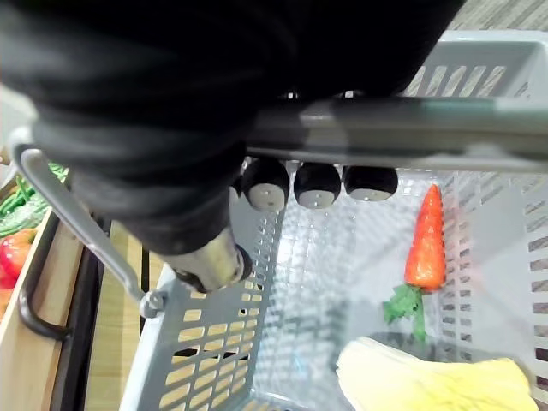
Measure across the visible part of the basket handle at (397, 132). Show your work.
Actual span ≈ 2.0 cm
Edge pixels: (396, 167), (399, 96)
Span in pixels = √((399 - 396)² + (167 - 96)²) = 71 px
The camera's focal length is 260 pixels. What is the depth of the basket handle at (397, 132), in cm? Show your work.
Depth = focal length × actual span / span in pixels = 260 × 2.0 / 71 = 7.3 cm
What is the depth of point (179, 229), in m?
0.07
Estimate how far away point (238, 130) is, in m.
0.06
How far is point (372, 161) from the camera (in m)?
0.08
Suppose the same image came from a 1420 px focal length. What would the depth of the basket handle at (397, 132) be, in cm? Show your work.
Depth = focal length × actual span / span in pixels = 1420 × 2.0 / 71 = 40.0 cm
